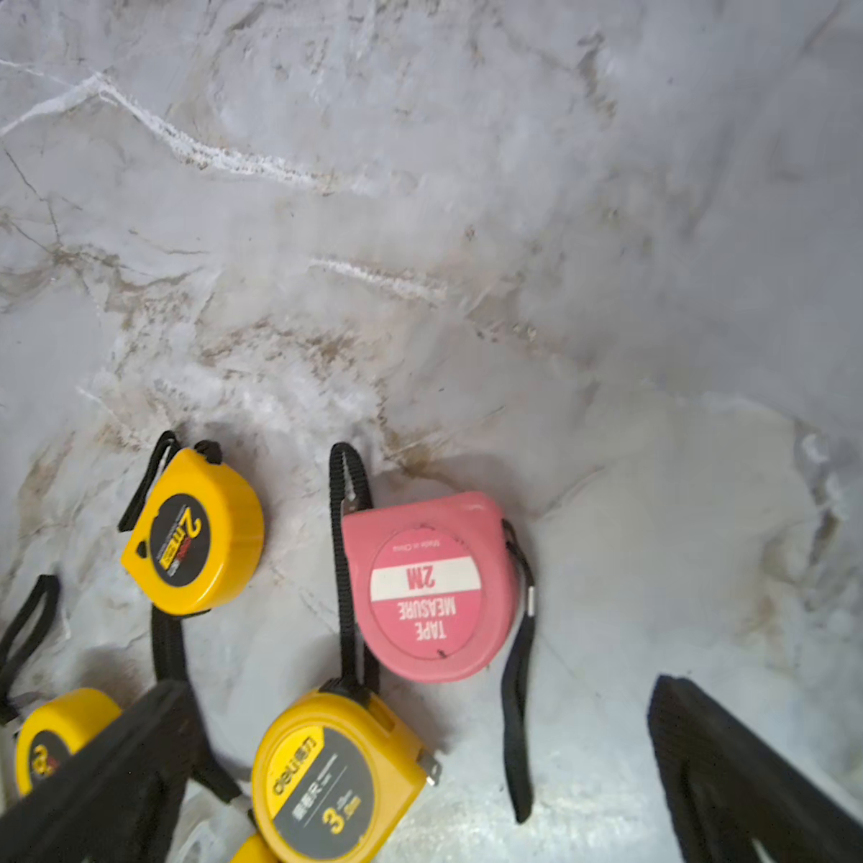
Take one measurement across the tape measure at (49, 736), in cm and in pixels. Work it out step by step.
Real span ~ 4.9 cm
Endpoints: (15, 767), (100, 692)
Apparent span = sqrt((100 - 15)**2 + (767 - 692)**2) = 113 px
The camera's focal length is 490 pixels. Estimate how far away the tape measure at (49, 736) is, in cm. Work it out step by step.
Depth = focal length * real span / apparent span = 490 * 4.9 / 113 = 21.2 cm
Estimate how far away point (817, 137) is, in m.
0.15
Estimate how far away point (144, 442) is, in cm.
24.7
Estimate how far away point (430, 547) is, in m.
0.16
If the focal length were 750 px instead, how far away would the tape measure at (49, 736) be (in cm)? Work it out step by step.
Depth = focal length * real span / apparent span = 750 * 4.9 / 113 = 32.5 cm
